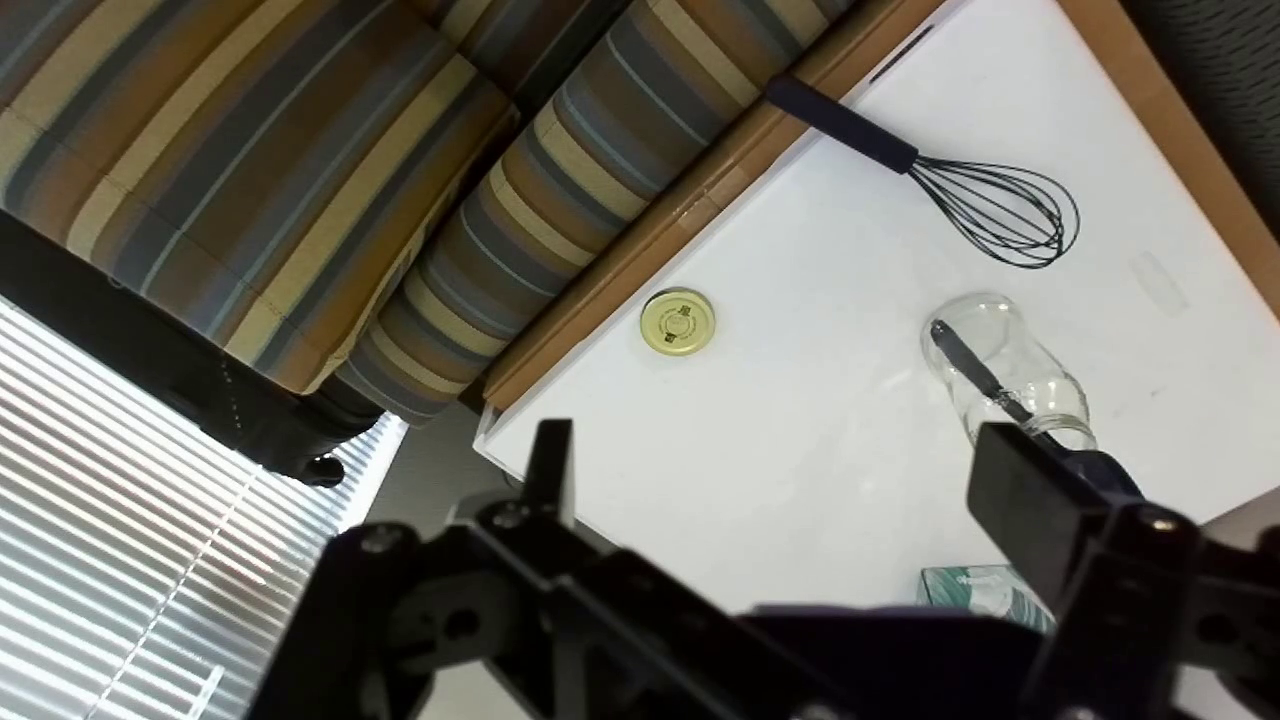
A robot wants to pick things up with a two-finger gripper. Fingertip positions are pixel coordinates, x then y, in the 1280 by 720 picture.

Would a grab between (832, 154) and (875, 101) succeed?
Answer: Yes

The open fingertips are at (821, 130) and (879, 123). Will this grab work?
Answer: No

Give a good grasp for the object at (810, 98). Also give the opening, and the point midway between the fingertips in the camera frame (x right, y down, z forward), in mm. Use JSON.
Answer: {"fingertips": [[834, 151], [867, 100]], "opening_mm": 43, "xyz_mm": [160, -179, 556]}

